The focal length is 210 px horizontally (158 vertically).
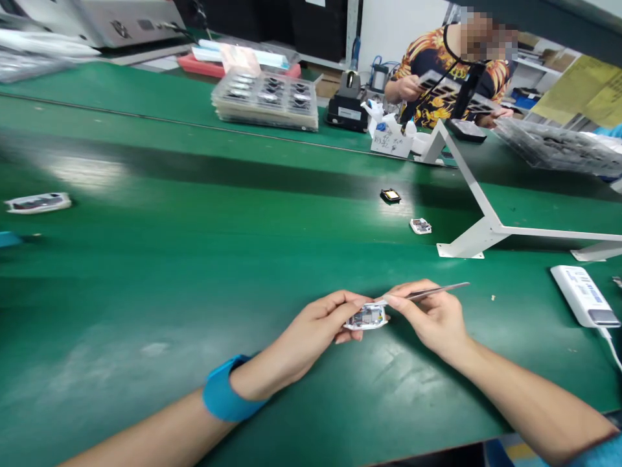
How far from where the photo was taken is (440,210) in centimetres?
41.7

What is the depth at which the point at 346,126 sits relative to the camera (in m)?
0.663

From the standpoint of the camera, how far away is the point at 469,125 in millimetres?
386

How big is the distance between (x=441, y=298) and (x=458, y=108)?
2.062ft

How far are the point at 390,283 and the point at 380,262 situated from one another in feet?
0.161

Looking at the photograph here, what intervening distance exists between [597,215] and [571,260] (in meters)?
0.179

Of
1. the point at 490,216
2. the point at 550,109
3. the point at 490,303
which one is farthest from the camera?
the point at 550,109

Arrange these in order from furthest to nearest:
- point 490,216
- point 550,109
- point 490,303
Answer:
point 550,109, point 490,303, point 490,216

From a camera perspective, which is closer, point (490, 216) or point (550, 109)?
point (490, 216)

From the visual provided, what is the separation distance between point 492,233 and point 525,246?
23.0 centimetres

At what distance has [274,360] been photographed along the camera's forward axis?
0.711ft

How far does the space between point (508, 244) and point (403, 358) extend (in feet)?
1.180

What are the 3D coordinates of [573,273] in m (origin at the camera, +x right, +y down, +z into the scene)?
(0.490, 0.107, 0.240)

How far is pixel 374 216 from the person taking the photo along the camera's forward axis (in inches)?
16.70

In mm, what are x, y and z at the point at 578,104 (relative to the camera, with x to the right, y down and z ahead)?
(585, -407, 274)

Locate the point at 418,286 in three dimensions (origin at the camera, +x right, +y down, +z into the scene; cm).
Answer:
(11.6, 8.3, 21.2)

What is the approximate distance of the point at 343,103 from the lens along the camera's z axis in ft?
2.009

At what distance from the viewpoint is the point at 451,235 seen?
363mm

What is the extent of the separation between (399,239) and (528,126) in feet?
1.658

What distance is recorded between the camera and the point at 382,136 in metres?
0.530

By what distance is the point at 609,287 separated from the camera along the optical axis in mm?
239

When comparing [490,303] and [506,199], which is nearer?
[506,199]
